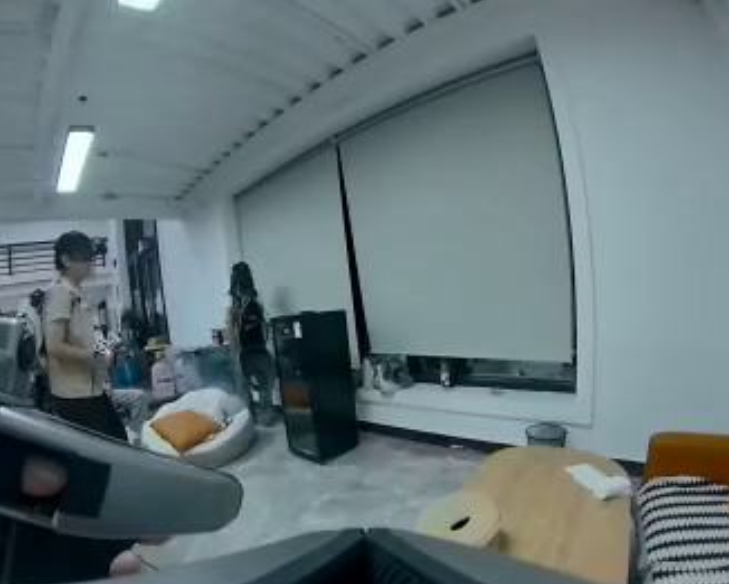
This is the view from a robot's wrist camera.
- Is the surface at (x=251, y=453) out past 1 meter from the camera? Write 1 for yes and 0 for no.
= 1
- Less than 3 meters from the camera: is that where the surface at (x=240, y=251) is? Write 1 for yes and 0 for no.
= 0
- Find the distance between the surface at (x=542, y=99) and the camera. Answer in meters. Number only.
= 1.855
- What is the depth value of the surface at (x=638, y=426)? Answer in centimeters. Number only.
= 137.1
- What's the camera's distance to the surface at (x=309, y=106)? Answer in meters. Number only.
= 2.864
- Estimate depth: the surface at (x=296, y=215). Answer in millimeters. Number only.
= 3402
